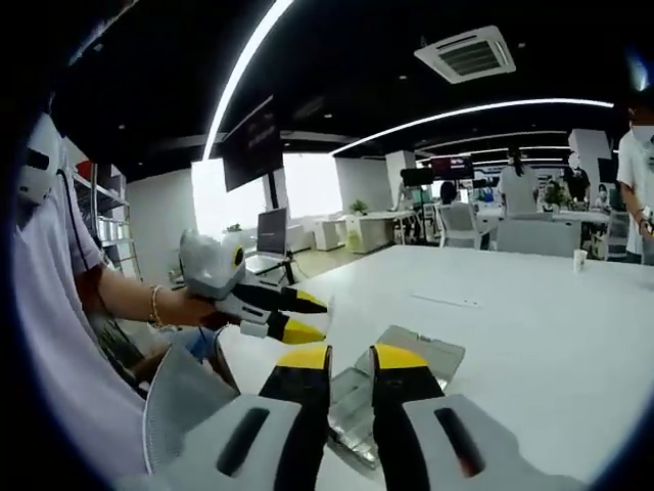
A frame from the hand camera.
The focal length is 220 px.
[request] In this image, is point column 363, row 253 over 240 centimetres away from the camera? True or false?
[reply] True
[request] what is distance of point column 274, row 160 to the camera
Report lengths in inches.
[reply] 32.0 inches
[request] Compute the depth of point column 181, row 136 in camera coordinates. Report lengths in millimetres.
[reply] 2657 millimetres
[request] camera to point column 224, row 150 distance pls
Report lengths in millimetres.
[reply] 1079 millimetres
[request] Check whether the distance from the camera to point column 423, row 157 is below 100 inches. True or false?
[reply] False
